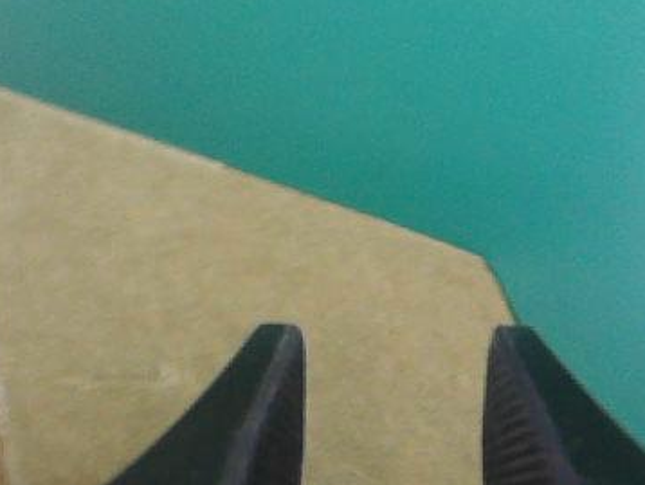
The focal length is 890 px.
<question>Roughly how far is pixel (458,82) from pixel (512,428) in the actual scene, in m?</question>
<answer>0.203 m.</answer>
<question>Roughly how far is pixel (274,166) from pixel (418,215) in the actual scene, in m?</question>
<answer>0.066 m.</answer>
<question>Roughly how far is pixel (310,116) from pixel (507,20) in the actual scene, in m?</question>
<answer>0.083 m.</answer>
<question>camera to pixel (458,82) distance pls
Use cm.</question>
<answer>29.0 cm.</answer>
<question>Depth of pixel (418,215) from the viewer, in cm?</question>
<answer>29.5 cm.</answer>
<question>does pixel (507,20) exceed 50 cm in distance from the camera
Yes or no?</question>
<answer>No.</answer>
